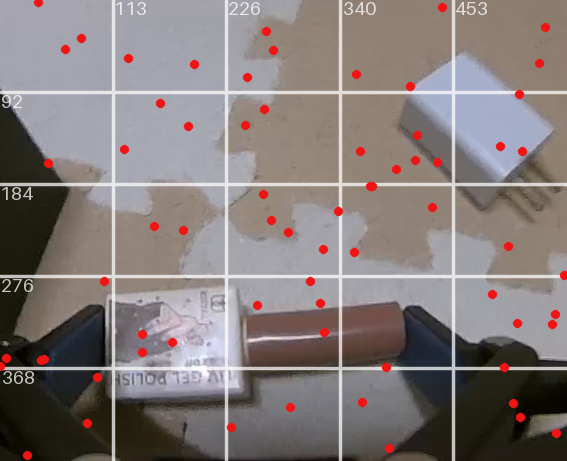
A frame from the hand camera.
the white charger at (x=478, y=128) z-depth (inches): 6.8
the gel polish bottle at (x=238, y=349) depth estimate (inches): 5.2
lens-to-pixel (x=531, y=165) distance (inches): 7.5
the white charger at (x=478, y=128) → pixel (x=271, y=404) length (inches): 4.4
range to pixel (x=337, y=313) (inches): 5.3
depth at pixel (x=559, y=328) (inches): 6.6
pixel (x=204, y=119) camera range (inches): 7.9
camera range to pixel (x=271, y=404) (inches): 6.3
